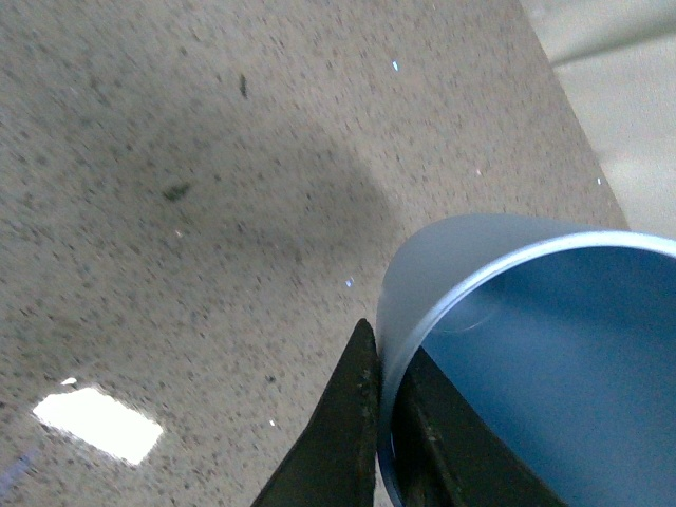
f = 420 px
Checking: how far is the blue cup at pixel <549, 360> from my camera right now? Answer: Seen from the camera, the blue cup at pixel <549, 360> lies at a depth of 14.0 cm.
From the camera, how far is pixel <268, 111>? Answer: From the lens, pixel <268, 111> is about 21.8 cm away.
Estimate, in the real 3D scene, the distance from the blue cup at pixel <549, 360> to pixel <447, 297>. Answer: Taking depth into account, the blue cup at pixel <549, 360> and pixel <447, 297> are 9.0 cm apart.
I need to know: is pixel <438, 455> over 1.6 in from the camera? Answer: yes
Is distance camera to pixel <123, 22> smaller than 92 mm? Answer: no
